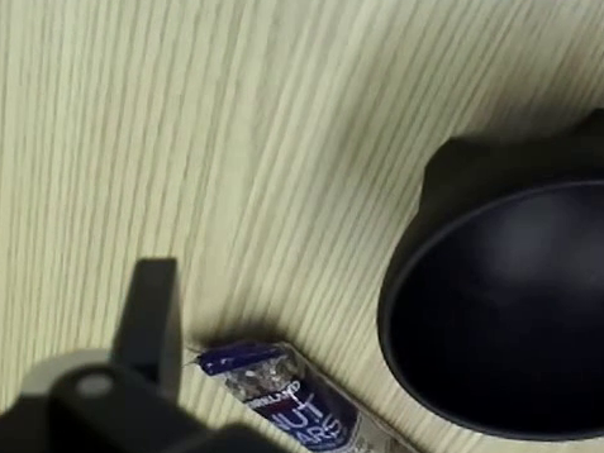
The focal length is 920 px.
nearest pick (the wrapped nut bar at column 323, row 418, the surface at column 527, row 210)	The surface at column 527, row 210
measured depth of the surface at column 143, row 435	10.2 centimeters
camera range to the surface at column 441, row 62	30.8 centimeters
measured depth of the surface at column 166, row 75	31.2 centimeters
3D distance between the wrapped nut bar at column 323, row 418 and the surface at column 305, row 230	9.0 centimeters
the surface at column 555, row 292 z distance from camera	34.3 centimeters
